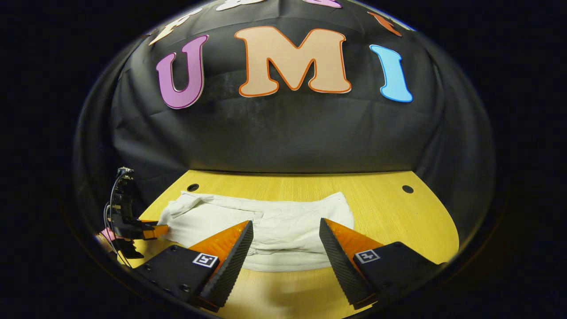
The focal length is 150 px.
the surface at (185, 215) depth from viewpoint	35.4 centimetres
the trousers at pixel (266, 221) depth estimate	34.9 centimetres
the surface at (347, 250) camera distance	8.1 centimetres
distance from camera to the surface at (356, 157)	48.5 centimetres
